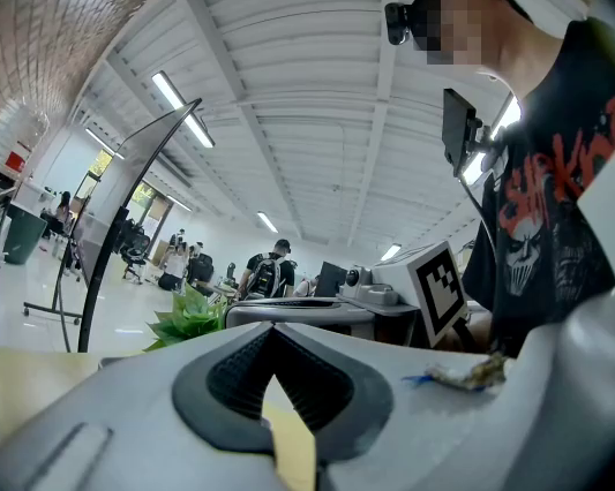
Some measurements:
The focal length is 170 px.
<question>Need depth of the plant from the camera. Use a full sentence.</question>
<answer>The depth of the plant is 0.25 meters.</answer>
